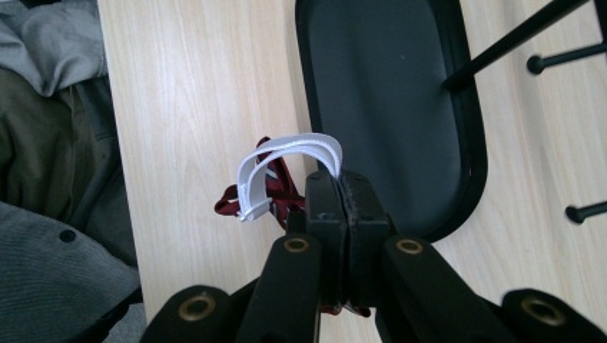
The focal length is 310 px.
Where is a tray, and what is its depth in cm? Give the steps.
Position in the image: (387, 107)
Endpoints: (314, 129), (478, 103)
Size in pixels = √((478 - 314)² + (129 - 103)²) = 166 px
Physical size ≈ 15.5 cm
Distance from the camera = focal length × physical size / size in pixels = 310 × 15.5 / 166 = 28.9 cm
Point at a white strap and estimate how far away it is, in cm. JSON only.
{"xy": [302, 147], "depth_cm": 13.4}
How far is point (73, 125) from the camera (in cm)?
40.0
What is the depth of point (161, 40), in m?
0.320
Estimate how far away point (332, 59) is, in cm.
31.4
